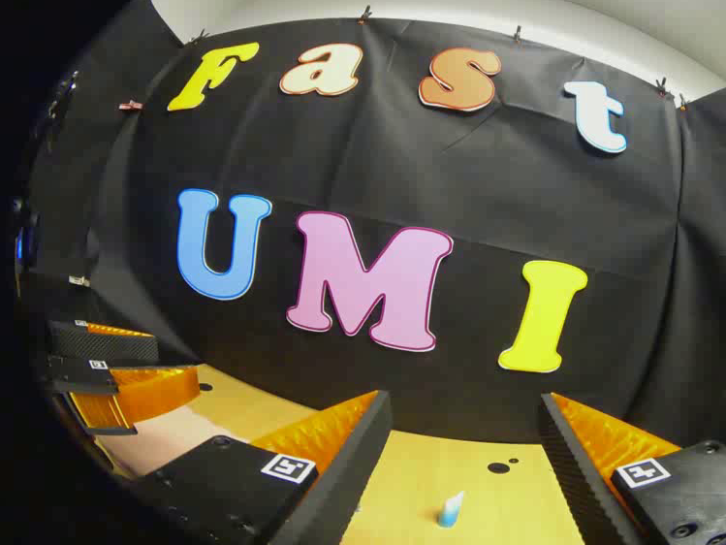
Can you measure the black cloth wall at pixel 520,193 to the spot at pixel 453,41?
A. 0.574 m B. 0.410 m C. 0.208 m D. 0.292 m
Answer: A. 0.574 m
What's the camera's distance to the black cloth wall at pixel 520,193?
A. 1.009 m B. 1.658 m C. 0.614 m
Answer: C. 0.614 m
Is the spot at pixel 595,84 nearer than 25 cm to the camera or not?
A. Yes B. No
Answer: B. No
